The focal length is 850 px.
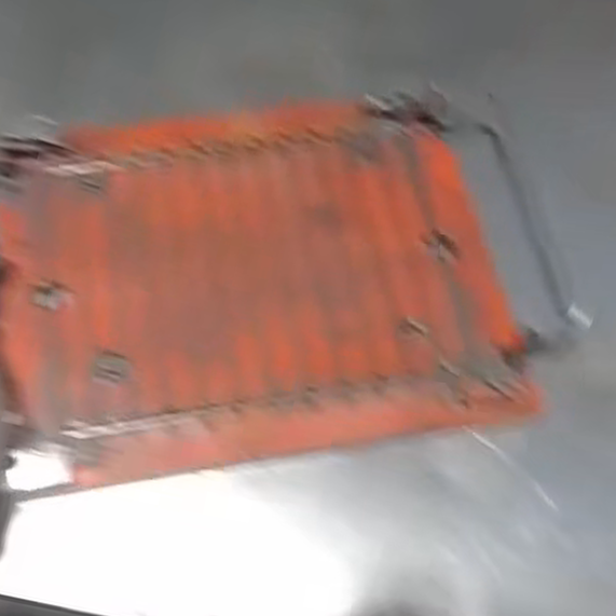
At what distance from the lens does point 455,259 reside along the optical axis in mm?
535

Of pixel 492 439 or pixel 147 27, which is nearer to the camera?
pixel 492 439

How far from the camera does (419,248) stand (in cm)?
53.6

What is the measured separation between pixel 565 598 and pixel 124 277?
12.11 inches

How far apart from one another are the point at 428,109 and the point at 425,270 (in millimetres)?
117

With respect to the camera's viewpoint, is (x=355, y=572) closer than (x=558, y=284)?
Yes

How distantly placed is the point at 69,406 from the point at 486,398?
0.779ft

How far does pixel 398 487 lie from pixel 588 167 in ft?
0.839

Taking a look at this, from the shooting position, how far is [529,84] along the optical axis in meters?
0.615

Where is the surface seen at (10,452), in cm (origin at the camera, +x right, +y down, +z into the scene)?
(-15.2, 7.4, 42.9)

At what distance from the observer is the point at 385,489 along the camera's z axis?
0.476 metres

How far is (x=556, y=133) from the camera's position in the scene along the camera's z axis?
59.4cm

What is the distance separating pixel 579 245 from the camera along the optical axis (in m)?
0.552

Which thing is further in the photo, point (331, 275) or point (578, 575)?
point (331, 275)

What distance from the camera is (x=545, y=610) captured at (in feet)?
1.501

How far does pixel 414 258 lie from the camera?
0.533m

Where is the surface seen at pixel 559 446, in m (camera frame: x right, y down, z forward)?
(0.143, 0.079, 0.497)

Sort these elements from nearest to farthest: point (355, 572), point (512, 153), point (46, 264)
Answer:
point (355, 572) → point (46, 264) → point (512, 153)

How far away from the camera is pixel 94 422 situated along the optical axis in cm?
47.1

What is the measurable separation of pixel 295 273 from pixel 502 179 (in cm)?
16.8

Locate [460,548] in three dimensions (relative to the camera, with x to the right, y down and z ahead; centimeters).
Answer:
(8.2, 13.0, 46.8)

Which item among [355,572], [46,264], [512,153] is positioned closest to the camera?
[355,572]

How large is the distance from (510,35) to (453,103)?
0.240 feet
